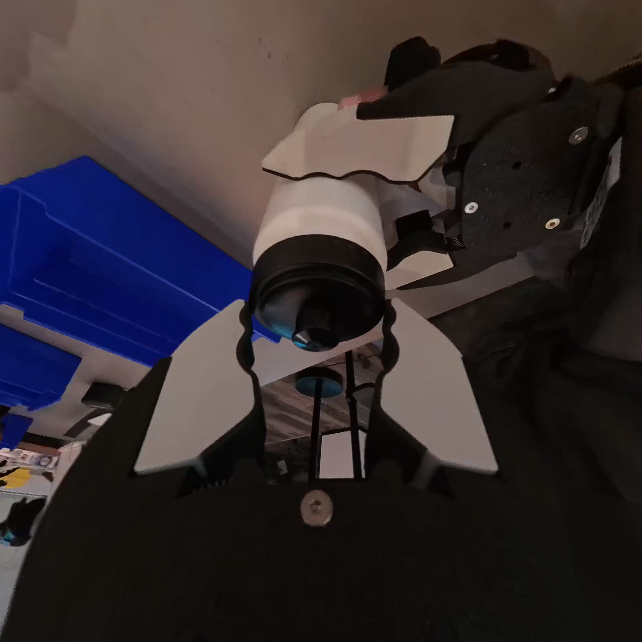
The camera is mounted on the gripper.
[request] What's the depth to point (60, 421)?
[reply] ~43.5 inches
[request] Tell me the distance from the viewpoint to point (336, 467).
[reply] ~103.2 inches
[request] What is the distance between the camera and point (519, 161)?
[reply] ~4.6 inches
[request] Could you estimate how far point (169, 276) is from the camera?
[reply] ~10.9 inches
[request] What is the distance between the camera and point (112, 328)?
[reply] ~15.8 inches
[request] At what distance from the camera does point (408, 54) appear?
[reply] ~4.6 inches
[request] Point (427, 91) — depth?
[reply] ~4.2 inches
[request] Taking depth into account, what's the distance between point (336, 467) and point (427, 91)?
[reply] ~115.7 inches
